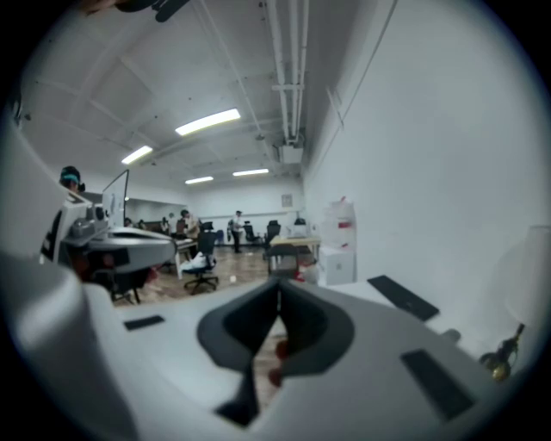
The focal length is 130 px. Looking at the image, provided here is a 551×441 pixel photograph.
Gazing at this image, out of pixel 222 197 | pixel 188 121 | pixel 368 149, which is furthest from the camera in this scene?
pixel 222 197

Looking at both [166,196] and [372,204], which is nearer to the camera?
[372,204]

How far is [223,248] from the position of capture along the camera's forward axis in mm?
5217

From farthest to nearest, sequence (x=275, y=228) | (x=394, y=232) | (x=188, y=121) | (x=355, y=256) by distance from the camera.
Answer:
(x=275, y=228) → (x=188, y=121) → (x=355, y=256) → (x=394, y=232)

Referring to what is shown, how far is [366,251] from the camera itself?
0.93m

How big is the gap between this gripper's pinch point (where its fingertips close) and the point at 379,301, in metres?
0.73

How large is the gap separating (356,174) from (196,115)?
3351mm

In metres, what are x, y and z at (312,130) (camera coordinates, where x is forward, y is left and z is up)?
(2.527, -0.721, 1.842)

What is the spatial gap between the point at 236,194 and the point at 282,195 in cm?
201.8

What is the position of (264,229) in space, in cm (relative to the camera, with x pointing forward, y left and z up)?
(546.9, 66.1, -66.5)

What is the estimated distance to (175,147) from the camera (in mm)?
2946

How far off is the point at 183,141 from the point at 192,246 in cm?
279.7

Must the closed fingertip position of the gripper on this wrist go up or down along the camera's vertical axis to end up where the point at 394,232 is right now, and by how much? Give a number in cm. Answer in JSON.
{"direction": "down", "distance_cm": 5.3}

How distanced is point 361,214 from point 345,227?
208mm

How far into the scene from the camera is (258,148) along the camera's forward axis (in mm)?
3677

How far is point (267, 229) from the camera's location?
13.051 feet

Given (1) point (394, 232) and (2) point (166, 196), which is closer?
(1) point (394, 232)

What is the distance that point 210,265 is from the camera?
192.6cm

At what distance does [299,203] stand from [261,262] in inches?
119.74

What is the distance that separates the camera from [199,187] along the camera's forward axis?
5.40m

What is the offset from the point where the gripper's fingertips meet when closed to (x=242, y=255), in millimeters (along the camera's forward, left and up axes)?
(4130, 1294, -1371)

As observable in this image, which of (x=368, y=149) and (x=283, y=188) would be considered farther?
(x=283, y=188)

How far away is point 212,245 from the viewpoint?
6.854 ft

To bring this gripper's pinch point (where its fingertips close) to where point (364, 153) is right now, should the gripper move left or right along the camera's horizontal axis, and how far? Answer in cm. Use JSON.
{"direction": "right", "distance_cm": 66.2}

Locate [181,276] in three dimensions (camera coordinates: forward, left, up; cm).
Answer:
(212.9, 203.4, -127.7)

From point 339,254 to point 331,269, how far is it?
15.8cm

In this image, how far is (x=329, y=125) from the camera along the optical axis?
4.925ft
